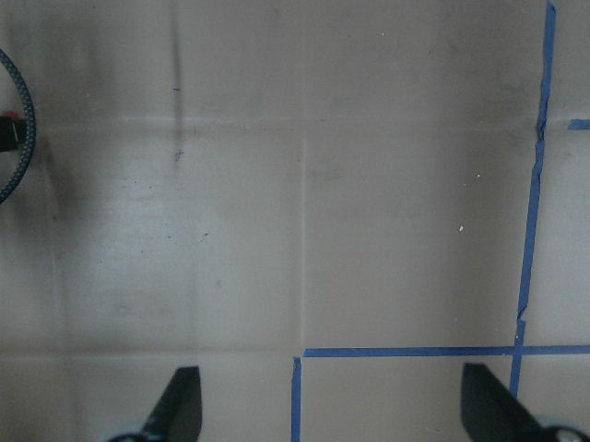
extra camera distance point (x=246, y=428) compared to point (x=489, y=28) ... 7.1 cm
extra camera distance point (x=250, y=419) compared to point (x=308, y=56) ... 6.8 cm
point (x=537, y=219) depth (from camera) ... 43.5 cm
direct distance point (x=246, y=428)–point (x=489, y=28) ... 47.8 cm
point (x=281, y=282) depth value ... 44.1 cm
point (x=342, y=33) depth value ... 39.8 cm
